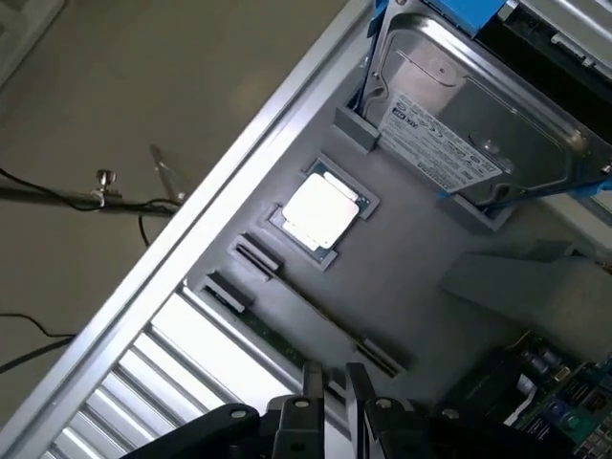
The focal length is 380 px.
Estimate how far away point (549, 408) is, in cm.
24.6
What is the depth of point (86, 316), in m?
1.16
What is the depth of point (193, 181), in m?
1.15
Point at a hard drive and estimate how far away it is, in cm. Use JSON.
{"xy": [460, 119], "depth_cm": 15.8}
